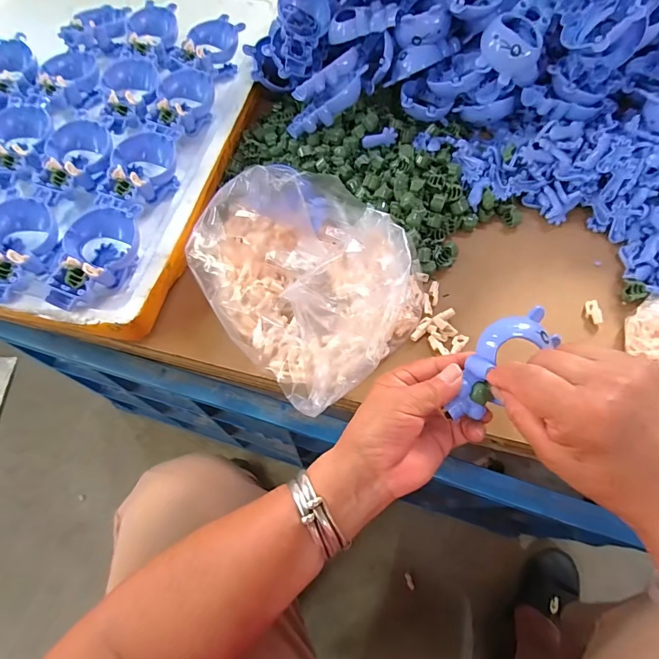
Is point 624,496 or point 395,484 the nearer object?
point 624,496

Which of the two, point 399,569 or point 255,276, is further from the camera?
point 399,569

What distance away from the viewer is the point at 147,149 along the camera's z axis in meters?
0.38

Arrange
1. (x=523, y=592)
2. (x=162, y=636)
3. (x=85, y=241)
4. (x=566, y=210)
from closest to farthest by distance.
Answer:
(x=162, y=636)
(x=85, y=241)
(x=566, y=210)
(x=523, y=592)

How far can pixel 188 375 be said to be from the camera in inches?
14.51

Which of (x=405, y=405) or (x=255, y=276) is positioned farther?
(x=255, y=276)

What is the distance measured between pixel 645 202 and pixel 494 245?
152mm

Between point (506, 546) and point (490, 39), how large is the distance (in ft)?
2.44

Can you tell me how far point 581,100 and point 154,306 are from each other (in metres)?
0.47

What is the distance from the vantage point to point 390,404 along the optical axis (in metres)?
0.27

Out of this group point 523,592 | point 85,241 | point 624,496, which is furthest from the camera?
point 523,592

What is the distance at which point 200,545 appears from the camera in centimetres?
25.5

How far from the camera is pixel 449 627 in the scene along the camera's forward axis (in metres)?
0.63

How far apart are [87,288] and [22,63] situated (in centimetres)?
33.7

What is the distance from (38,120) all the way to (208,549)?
0.45 m

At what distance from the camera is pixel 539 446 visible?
231mm

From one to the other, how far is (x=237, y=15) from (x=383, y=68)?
0.868ft

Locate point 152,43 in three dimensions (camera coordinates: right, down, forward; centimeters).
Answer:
(-21.0, -34.0, 46.4)

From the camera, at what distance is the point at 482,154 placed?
1.382 ft

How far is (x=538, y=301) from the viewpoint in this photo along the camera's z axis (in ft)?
1.25

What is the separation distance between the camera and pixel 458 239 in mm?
411

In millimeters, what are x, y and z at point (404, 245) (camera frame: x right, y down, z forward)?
(59, -66, 308)

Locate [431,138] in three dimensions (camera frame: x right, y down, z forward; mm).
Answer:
(114, -214, 436)
